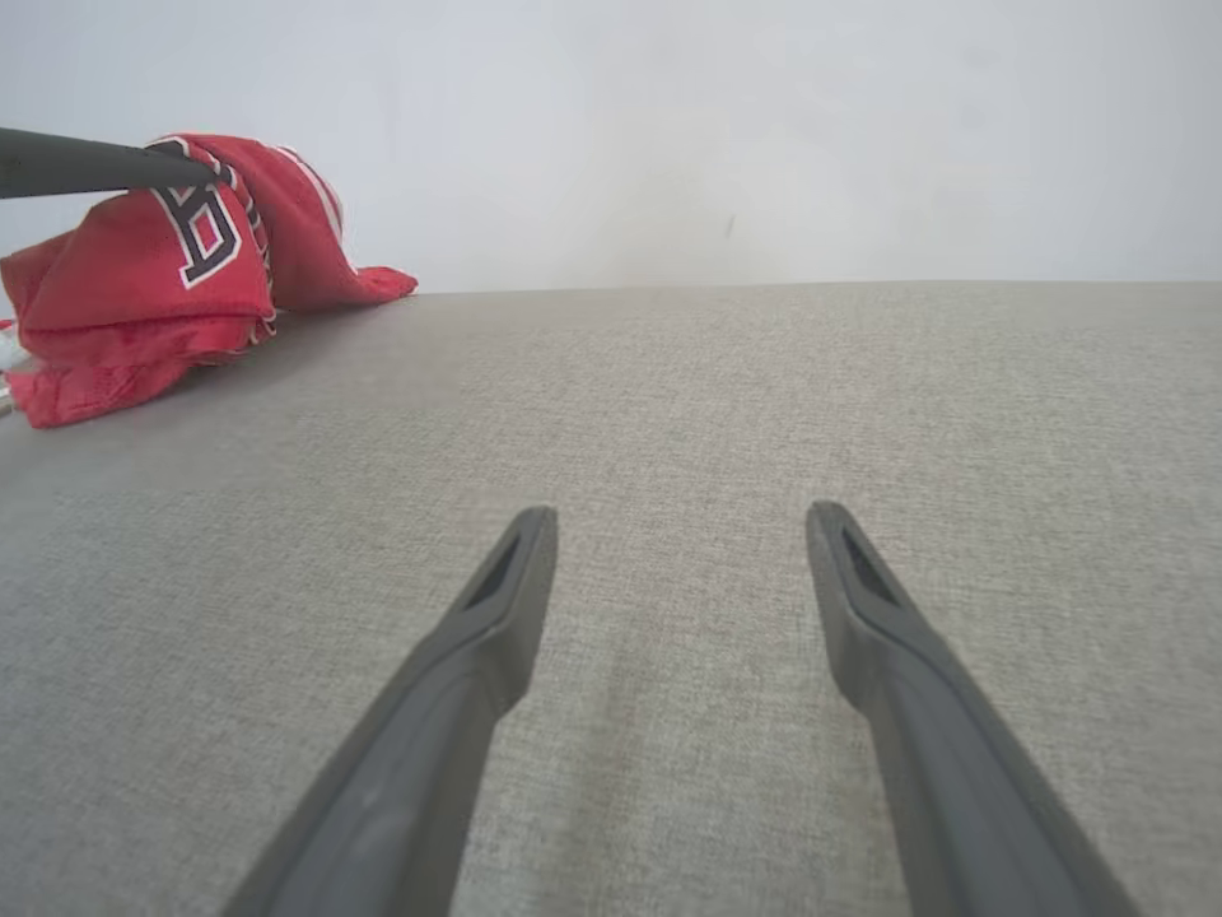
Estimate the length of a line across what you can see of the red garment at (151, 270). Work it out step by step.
Real span ≈ 15.2 cm
Edge pixels: (21, 324), (334, 196)
Span in pixels = √((334 - 21)² + (324 - 196)²) = 338 px
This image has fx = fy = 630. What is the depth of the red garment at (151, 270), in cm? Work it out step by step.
Distance = focal length · real span / span in pixels = 630 · 15.2 / 338 = 28.3 cm
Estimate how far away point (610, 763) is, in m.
0.133
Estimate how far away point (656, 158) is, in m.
0.498
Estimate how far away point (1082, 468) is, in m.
0.188
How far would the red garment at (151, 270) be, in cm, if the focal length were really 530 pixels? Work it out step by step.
Distance = focal length · real span / span in pixels = 530 · 15.2 / 338 = 23.8 cm
